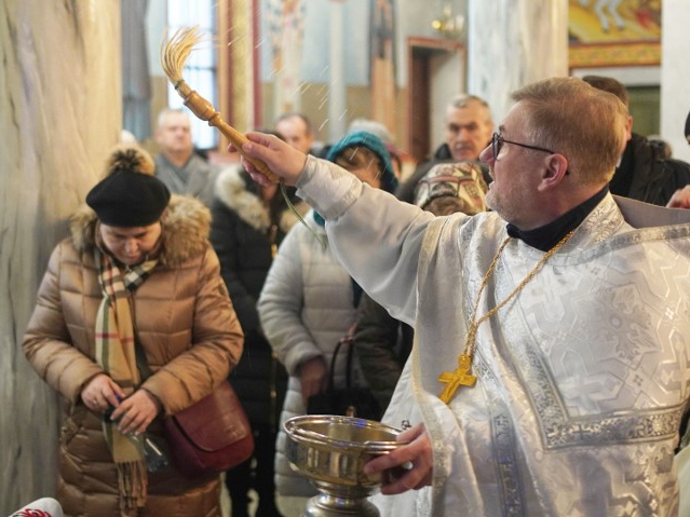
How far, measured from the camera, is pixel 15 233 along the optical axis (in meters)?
3.70

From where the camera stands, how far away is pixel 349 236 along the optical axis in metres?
2.50

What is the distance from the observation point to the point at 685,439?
11.5 feet

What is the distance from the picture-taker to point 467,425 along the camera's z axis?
219 centimetres

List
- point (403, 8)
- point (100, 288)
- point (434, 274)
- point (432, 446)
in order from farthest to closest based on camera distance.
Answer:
point (403, 8) → point (100, 288) → point (434, 274) → point (432, 446)

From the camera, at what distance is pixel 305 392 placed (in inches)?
155

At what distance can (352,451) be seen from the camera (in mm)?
2006

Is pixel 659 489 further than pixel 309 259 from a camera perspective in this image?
No

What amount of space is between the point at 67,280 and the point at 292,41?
6292mm

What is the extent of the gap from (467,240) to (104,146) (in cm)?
173

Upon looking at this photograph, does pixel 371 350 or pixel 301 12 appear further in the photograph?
pixel 301 12

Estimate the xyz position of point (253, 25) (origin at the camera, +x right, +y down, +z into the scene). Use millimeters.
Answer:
(-809, -2055, 9834)

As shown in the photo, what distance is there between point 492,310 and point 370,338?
1.28 m

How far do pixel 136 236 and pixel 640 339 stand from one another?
5.82 feet

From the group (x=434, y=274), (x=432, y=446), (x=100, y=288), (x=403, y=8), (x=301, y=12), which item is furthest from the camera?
(x=403, y=8)

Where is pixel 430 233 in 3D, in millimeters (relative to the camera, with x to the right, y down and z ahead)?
(192, -56, 2528)

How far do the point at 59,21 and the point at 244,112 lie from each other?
350 inches

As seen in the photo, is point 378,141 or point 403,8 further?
point 403,8

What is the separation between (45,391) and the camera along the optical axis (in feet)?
12.4

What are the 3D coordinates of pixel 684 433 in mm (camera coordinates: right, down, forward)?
(1084, 560, 3630)

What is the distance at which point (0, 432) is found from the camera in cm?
379

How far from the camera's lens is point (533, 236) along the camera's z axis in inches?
92.2

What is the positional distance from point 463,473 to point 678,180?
8.46 ft
